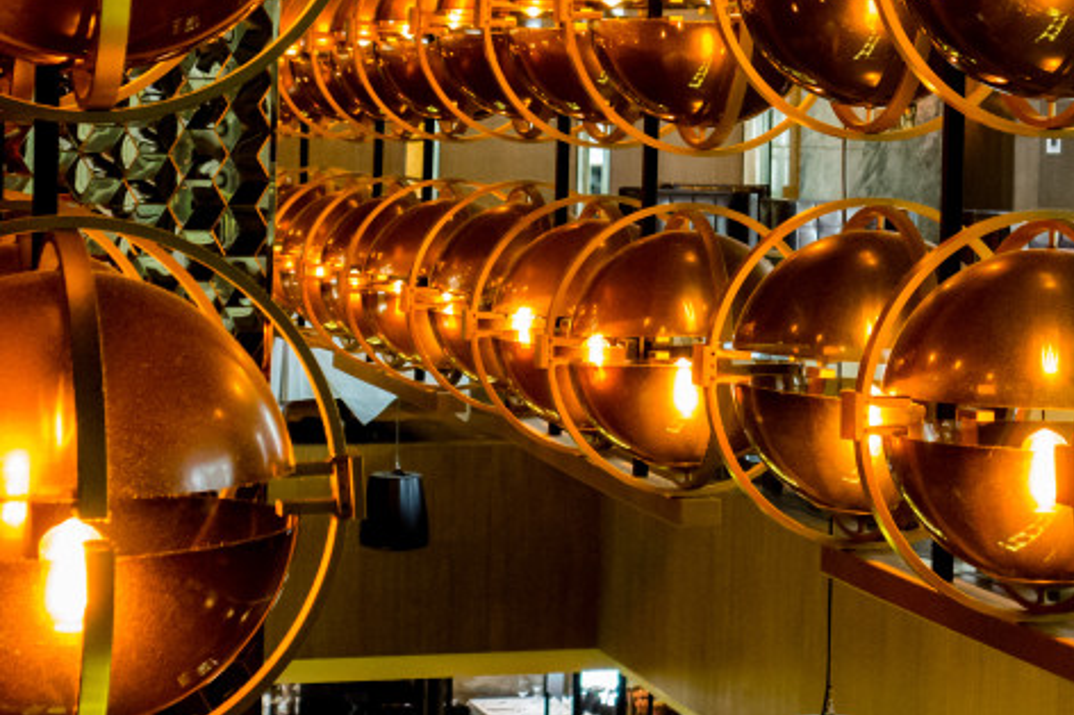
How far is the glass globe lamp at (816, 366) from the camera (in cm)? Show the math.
Edges: (850, 200), (788, 528)
Real size ≈ 32.9 cm
Apparent size = √((850 − 788)² + (528 − 200)²) = 334 px
Focal length ≈ 2110 px
Depth = focal length × real size / apparent size = 2110 × 32.9 / 334 = 207.8 cm
